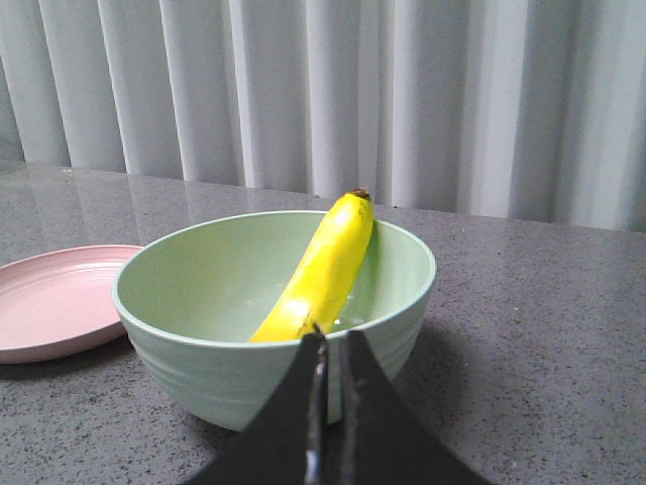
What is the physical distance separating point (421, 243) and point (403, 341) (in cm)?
8.9

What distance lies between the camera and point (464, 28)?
639 mm

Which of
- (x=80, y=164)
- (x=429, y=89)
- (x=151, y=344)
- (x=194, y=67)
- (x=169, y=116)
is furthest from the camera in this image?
(x=80, y=164)

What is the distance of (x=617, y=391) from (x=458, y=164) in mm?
422

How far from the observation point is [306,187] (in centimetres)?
82.4

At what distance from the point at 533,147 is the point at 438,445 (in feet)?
2.088

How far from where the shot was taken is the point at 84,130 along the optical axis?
3.292ft

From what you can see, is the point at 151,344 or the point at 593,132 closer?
the point at 151,344

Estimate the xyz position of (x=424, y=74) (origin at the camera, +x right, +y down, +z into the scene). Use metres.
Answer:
(0.131, -0.212, 0.666)

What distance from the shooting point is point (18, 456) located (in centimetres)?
29.1

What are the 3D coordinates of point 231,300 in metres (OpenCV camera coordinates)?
(-0.075, 0.053, 0.386)

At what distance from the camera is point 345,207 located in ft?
1.186

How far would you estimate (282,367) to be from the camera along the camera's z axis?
23.0cm

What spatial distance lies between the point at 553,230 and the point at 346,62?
1.197 feet

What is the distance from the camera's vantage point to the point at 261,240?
40.1 centimetres

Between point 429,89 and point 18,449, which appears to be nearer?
point 18,449

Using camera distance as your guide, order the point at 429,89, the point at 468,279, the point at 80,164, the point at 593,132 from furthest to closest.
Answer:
the point at 80,164 → the point at 429,89 → the point at 593,132 → the point at 468,279

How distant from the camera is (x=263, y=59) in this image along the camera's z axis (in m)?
0.772

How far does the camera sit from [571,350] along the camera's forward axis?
376 millimetres

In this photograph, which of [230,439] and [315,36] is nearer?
[230,439]

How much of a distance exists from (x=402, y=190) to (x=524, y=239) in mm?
200

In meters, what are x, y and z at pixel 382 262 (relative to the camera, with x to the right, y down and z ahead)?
(0.041, 0.023, 0.370)

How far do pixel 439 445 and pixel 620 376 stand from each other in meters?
0.339
